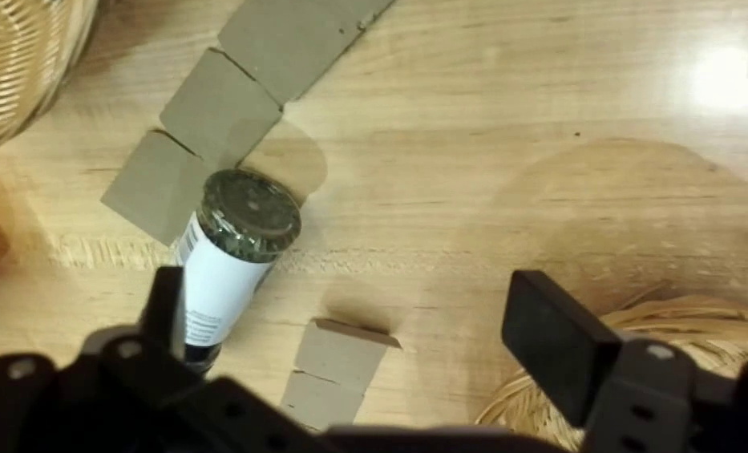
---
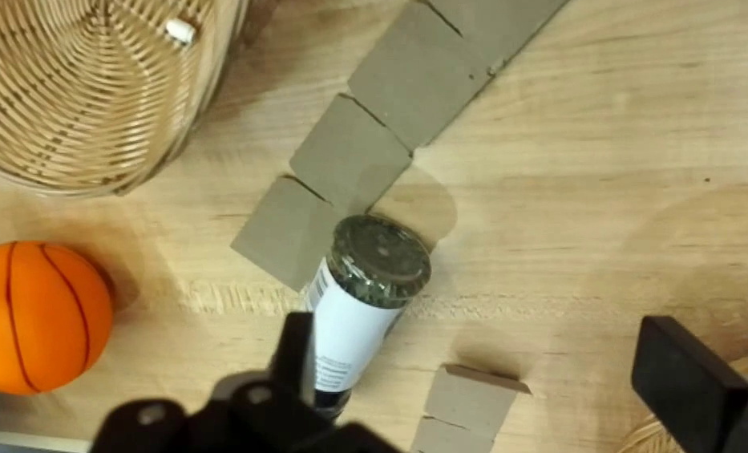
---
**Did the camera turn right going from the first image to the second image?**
no

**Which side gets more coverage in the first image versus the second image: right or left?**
right

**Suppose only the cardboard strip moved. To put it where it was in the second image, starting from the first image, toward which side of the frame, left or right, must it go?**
right

